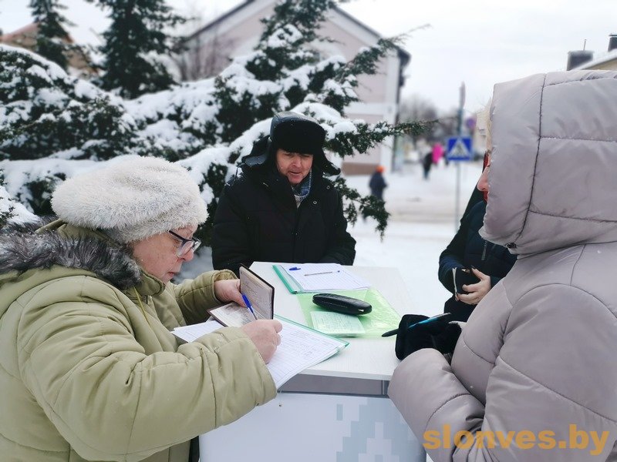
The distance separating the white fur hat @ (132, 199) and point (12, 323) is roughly 27.0 centimeters.
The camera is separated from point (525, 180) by 88.3 centimeters.
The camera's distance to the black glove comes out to 110.7 centimeters.
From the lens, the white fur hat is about 105.7 centimeters away.
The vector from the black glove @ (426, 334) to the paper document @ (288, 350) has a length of 24.7 centimeters.
